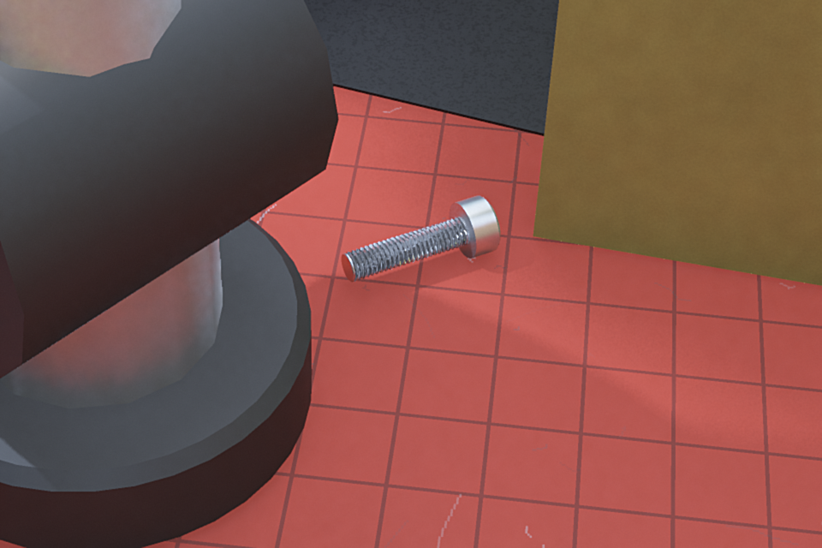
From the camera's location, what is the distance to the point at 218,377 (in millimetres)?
484

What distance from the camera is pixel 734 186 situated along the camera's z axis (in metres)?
0.546

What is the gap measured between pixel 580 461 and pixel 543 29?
0.688 ft

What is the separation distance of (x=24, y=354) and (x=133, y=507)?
7.0 cm

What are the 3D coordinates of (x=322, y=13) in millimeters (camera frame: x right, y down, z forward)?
(-34, -99, 664)

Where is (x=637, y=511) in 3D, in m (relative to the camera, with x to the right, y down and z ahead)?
(0.065, 0.068, 0.500)

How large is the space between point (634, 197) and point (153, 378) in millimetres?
172

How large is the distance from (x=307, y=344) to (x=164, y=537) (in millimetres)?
68

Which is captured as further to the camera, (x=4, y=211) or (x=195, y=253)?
(x=195, y=253)

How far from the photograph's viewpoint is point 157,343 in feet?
1.537

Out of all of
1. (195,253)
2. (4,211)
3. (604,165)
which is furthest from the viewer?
(604,165)

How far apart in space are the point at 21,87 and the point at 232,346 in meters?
0.121

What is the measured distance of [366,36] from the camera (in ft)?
2.147

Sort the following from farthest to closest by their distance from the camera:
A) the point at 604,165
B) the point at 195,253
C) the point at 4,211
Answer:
the point at 604,165 → the point at 195,253 → the point at 4,211

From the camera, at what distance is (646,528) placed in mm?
495

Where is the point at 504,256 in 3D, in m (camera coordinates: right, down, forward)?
(0.031, -0.006, 0.573)

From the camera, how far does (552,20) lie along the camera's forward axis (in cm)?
66.6

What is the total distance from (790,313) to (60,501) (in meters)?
0.240

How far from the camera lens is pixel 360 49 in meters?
0.649

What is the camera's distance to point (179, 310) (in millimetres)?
466

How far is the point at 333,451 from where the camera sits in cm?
51.2

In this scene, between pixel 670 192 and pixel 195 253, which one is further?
pixel 670 192

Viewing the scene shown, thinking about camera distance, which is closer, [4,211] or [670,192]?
[4,211]
